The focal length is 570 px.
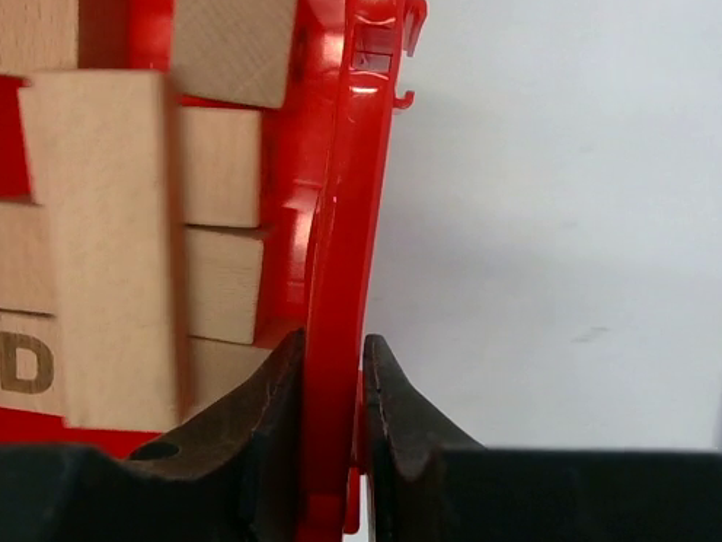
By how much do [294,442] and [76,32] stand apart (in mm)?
132

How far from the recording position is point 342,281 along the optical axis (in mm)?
115

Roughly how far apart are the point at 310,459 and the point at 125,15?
0.151 meters

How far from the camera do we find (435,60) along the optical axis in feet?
0.864

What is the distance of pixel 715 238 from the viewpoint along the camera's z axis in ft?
1.128

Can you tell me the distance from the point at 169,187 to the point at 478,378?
19.3 cm

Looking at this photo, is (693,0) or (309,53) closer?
(309,53)

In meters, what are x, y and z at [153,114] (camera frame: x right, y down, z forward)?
(-0.056, -0.042, 0.153)

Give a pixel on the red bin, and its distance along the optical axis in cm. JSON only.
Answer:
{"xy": [369, 104], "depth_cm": 10.9}

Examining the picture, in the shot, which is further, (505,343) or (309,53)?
(505,343)

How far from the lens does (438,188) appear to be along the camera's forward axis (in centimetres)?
27.3

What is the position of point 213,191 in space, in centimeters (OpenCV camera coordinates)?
(-4.3, -2.3, 16.8)

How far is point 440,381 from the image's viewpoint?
28.7 cm

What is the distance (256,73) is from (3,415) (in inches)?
5.25

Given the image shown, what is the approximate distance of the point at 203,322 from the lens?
17.5 centimetres

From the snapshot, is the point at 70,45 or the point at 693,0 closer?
the point at 70,45

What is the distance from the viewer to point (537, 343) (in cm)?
30.6

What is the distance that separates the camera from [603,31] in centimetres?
29.5
